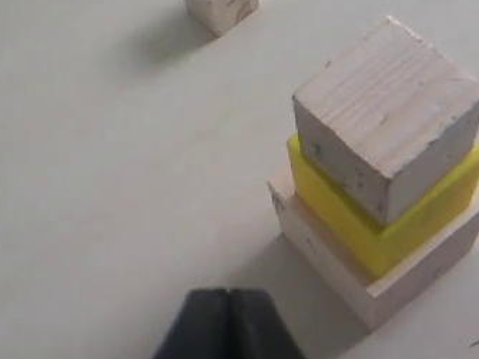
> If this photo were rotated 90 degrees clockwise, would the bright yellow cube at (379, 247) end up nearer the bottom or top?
Bottom.
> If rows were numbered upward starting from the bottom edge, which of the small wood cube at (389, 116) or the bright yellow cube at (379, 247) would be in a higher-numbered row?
The small wood cube.
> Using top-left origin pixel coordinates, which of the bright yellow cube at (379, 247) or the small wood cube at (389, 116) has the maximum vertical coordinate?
The bright yellow cube.
